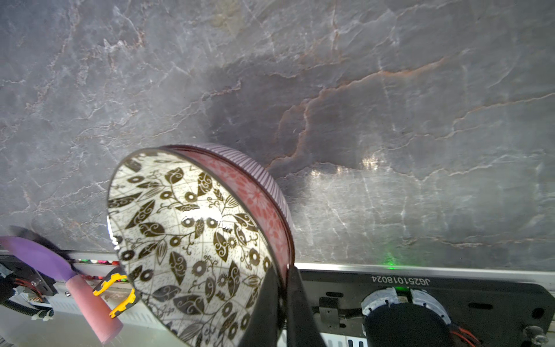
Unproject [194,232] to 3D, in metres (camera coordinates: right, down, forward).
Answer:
(-0.067, 0.047, 0.151)

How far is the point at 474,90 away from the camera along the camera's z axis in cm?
11.1

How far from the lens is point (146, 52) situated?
0.478 feet

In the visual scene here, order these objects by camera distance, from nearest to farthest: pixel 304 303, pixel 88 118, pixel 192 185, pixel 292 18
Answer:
pixel 304 303, pixel 292 18, pixel 192 185, pixel 88 118

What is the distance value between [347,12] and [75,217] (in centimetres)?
35.1

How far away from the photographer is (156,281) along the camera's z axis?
0.440ft

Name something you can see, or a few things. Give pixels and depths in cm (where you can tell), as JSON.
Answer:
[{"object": "leaf bowl", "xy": [186, 233], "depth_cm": 14.9}, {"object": "pink-striped bowl", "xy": [270, 191]}]

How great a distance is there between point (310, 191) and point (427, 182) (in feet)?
0.265

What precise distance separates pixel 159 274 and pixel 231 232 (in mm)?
54

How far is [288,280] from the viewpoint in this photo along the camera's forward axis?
0.080m

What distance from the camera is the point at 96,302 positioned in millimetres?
279

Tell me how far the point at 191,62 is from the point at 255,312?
0.491 ft

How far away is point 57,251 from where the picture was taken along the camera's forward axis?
28.7cm

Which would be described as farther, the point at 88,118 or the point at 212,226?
the point at 88,118

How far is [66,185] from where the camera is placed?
223 mm

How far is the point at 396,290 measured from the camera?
16.3 centimetres

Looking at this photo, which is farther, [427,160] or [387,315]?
[387,315]

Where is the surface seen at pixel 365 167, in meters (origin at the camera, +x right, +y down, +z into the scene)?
(0.061, 0.000, 0.140)
